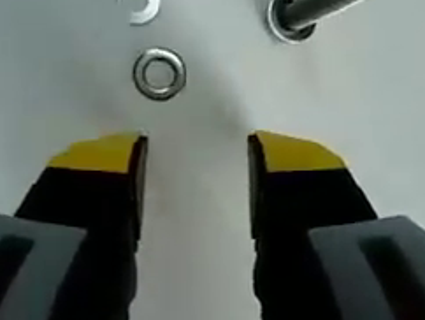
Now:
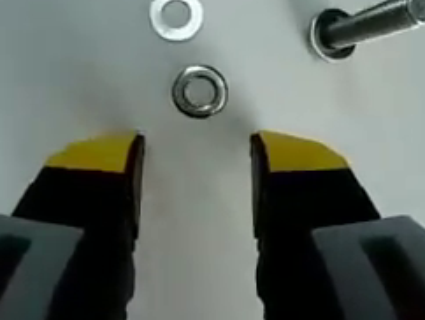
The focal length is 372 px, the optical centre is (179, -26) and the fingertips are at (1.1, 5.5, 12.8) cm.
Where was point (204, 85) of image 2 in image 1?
[163, 67]
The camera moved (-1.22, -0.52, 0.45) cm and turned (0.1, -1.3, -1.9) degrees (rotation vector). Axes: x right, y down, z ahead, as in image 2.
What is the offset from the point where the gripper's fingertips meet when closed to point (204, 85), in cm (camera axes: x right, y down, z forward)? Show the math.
Match in image 1: (163, 67)
Lens distortion: small
Corrected for the turn = (163, 67) rotated by (-0.1, 1.3, 1.9) degrees = (168, 67)
Disparity in x = 168 - 204 = -36 px
Pixels from centre = 168 - 179 = -11 px
Depth = (focal length * move right - pixels from centre * move ahead) / disparity = (372 * (-1.22) - (-11) * 0.45) / (-36) = (-453.84 - (-4.95)) / (-36) = -448.89 / (-36) = 12.5 cm
Right of the camera = (x - centre x) * depth / focal length = (204 - 179) * 12.5 / 372 = 0.8 cm
Down from the camera = (y - centre y) * depth / focal length = (85 - (-26)) * 12.5 / 372 = 3.7 cm
Offset = (right, down, depth) - fingertips = (0.8, 3.7, 12.5) - (1.1, 5.5, 12.8) = (-0.3, -1.8, -0.3) cm
Between the fingers? maybe
